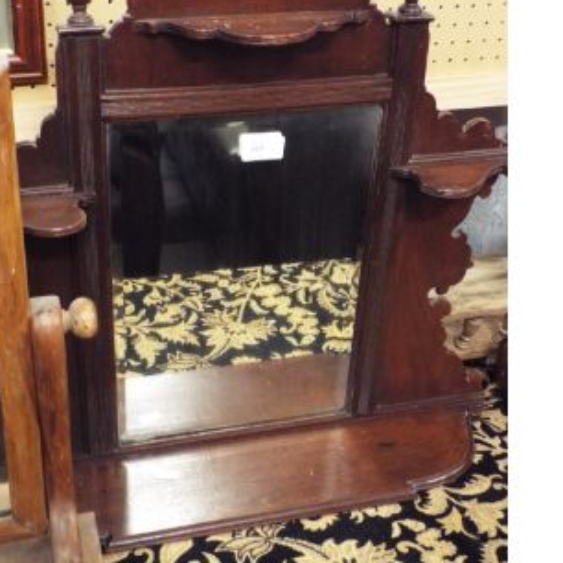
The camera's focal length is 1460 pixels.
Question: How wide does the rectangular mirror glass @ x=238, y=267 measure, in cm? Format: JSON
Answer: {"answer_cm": 33.8}

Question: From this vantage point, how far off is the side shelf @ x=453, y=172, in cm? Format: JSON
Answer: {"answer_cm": 192.7}

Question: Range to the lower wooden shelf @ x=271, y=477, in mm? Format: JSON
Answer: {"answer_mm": 2040}

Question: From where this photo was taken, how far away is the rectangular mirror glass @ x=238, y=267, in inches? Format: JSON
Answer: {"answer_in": 77.7}

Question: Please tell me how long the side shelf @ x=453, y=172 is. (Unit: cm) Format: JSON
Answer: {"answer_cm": 15.0}

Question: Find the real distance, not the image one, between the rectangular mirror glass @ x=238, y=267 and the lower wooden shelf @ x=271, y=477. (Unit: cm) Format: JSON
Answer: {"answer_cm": 30.3}

